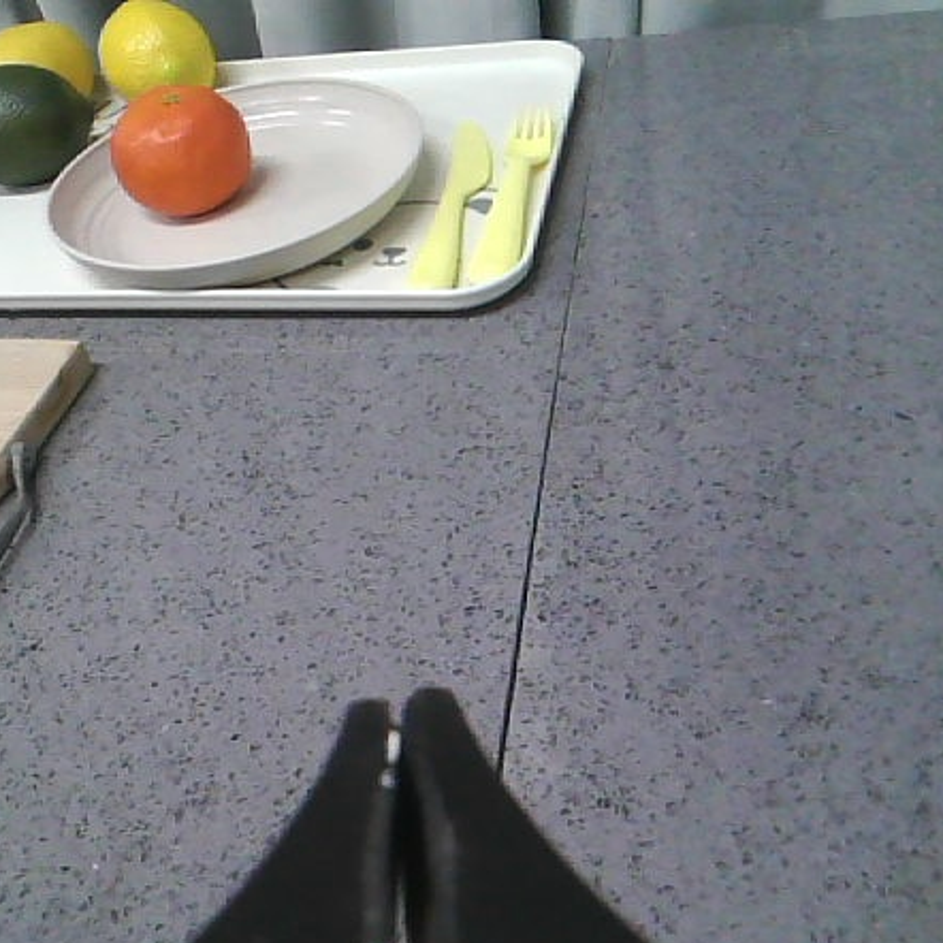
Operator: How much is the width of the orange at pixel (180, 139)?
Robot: Looks like 69 millimeters.
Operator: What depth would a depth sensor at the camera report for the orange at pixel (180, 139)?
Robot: About 522 millimeters from the camera.
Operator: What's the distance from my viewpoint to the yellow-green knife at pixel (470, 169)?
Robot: I'd say 549 millimeters.
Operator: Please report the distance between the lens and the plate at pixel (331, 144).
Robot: 607 millimeters.
